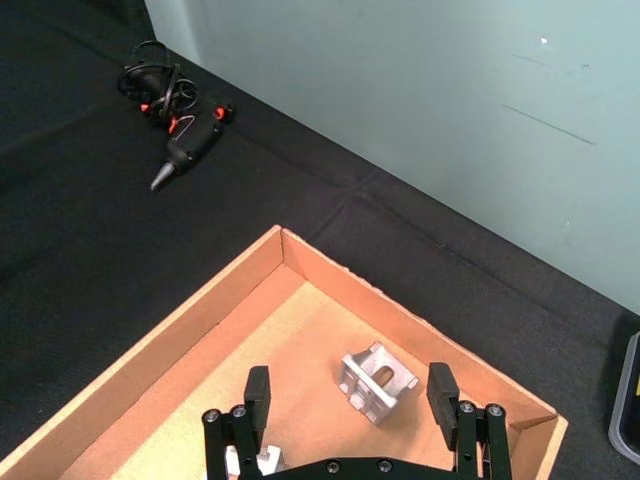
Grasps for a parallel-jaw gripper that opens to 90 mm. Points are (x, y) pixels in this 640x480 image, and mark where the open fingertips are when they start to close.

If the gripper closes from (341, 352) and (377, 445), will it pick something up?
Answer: Yes

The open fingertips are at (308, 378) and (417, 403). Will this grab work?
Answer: Yes

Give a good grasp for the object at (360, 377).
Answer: [[325, 425], [396, 371]]

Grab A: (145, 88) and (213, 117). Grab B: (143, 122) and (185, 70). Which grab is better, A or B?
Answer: B

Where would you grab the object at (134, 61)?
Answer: [[134, 116], [218, 88]]

